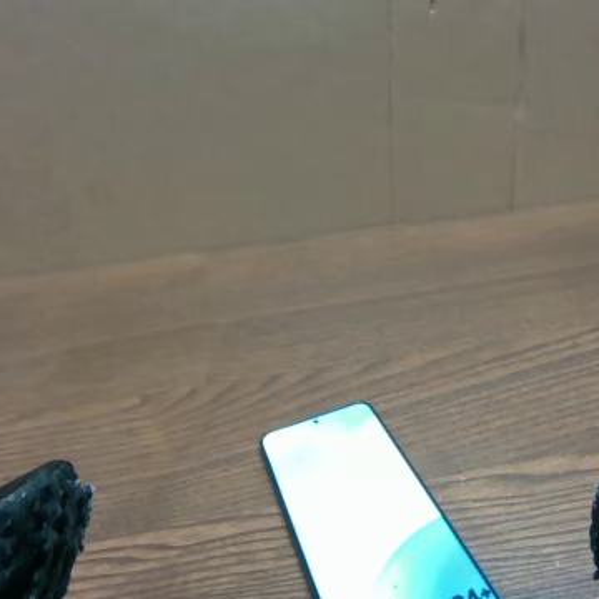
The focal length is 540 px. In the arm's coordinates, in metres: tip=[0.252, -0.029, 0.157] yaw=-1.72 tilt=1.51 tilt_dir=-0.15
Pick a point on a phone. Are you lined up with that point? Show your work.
Phone: at (371, 518)
Where the gripper would land if it went straight down: below the image
Error right in the image ≈ 0.004 m
Error up in the image ≈ 0.121 m
Image right, in the arm's axes = (cos(yaw), sin(yaw)) = (cos(-1.72), sin(-1.72)) = (-0.149, -0.989)
Image up, in the arm's axes = (-sin(yaw), cos(yaw)) = (0.989, -0.149)
Move = error right × image right + error up × image up = 0.004 × (-0.149, -0.989) + 0.121 × (0.989, -0.149) = (0.119, -0.022) m
Goal = tip + move = (0.252, -0.029) + (0.119, -0.022) = (0.371, -0.051) m
Length of the move = √(0.119² + (-0.022)²) = 0.121 m
Lined up (within 0.02 m)? 0.121 ≥ 0.02, so no
